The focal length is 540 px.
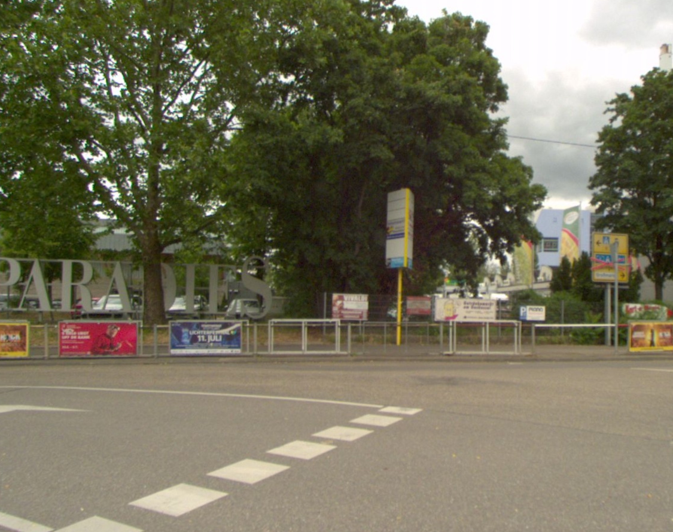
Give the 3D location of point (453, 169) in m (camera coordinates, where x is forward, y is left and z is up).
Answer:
(17.30, -3.89, 3.09)

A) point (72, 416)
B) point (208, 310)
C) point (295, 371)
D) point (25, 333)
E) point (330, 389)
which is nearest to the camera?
point (72, 416)

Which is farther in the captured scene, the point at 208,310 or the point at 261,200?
the point at 208,310

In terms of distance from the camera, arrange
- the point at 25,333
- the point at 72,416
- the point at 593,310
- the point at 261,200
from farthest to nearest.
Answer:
1. the point at 593,310
2. the point at 261,200
3. the point at 25,333
4. the point at 72,416

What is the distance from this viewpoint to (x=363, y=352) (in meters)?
16.7

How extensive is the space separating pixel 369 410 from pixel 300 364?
709cm

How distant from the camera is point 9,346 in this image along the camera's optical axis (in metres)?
14.8

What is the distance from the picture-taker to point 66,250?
129 ft

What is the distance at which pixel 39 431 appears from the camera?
698 centimetres

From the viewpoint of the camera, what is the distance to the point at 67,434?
6.79m

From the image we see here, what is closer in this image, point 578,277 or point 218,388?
point 218,388

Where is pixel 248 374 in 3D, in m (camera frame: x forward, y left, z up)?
(12.52, 1.87, -2.45)

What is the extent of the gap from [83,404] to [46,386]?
251cm

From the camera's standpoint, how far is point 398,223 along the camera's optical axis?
1775 cm

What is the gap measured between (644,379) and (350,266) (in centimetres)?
1054

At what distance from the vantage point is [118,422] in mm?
7357

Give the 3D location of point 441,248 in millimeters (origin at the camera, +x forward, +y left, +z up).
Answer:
(20278, -4082, 657)

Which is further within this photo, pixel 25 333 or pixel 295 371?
pixel 25 333

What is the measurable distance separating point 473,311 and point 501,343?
4.89ft

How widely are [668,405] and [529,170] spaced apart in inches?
562

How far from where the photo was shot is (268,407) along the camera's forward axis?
8246 millimetres

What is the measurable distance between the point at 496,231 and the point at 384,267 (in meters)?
4.62

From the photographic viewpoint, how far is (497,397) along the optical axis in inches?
348
